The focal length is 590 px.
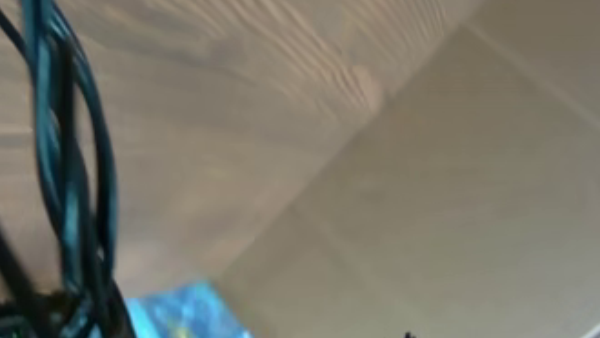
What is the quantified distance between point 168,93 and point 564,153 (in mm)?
622

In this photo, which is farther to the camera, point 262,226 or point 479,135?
point 262,226

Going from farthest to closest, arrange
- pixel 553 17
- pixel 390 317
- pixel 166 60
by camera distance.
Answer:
1. pixel 390 317
2. pixel 553 17
3. pixel 166 60

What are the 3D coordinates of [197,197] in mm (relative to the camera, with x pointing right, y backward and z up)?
(-119, -672, -32)

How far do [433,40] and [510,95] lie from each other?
0.445ft

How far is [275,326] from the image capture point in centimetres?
100.6

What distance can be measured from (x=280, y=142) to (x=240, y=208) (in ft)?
0.451

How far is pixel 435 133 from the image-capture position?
0.929m

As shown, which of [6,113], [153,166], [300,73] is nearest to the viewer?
[6,113]

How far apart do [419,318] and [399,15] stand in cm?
46.7

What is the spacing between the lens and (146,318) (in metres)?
1.102

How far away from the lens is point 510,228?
894mm

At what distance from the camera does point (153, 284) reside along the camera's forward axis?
0.796 m

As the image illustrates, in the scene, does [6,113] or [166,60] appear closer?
[6,113]

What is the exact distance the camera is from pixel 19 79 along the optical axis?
32.2cm

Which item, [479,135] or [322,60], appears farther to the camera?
[479,135]

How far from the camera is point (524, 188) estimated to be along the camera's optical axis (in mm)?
889

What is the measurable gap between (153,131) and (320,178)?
1.719 feet

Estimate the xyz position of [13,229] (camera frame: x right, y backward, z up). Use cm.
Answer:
(-22.5, -43.6, -4.8)

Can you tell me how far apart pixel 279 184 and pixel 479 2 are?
0.385m

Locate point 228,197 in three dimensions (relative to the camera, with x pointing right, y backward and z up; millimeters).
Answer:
(-93, -752, -36)

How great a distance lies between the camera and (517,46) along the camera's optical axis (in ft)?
2.946

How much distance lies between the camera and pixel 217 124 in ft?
1.848
